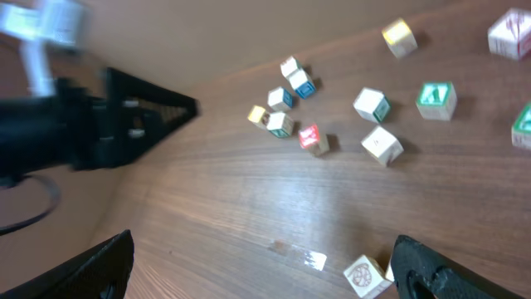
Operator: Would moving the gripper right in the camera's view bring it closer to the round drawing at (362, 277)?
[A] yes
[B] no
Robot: [A]
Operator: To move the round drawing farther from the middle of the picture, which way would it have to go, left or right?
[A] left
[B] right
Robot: [B]
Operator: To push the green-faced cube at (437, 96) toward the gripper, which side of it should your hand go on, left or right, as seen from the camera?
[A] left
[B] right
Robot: [B]
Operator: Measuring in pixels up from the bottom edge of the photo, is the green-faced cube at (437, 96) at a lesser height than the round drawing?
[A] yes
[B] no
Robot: [B]
